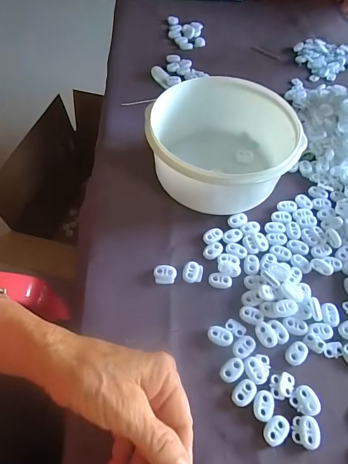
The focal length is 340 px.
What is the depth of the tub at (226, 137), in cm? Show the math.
Edge pixels: (145, 138), (307, 138)
Physical span ≈ 17.9 cm
Span in pixels = 307 - 145 = 162 px
Depth = focal length × physical span / span in pixels = 340 × 17.9 / 162 = 37.6 cm
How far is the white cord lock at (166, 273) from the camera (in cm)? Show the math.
Edge pixels: (153, 274), (176, 274)
Physical span ≈ 2.3 cm
Span in pixels = 176 - 153 = 23 px
Depth = focal length × physical span / span in pixels = 340 × 2.3 / 23 = 34.0 cm
